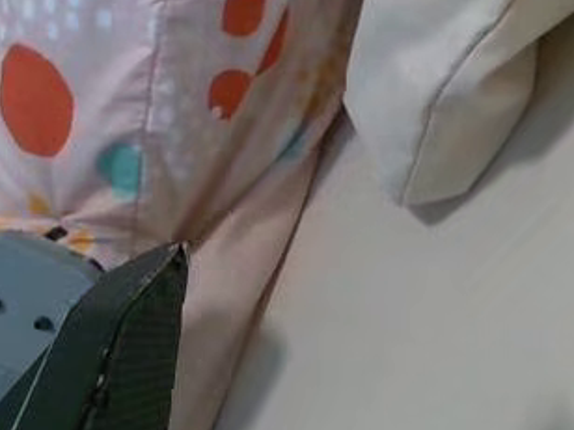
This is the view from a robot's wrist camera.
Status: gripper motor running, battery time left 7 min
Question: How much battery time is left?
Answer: There are 7 minutes of battery time left.

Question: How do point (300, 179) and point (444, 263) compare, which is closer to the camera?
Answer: Point (444, 263) is the nearer one.

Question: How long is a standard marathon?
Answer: About 42.2 kilometres

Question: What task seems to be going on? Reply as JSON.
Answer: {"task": "handling or arranging a patterned pillow or fabric item"}

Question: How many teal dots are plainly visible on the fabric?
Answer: One teal dot

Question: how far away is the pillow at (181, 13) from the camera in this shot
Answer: Roughly 28.3cm from the viewpoint.

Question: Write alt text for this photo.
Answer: A dark gripper finger beside pink fabric with colourful spots, with a cream fabric item on a pale surface.

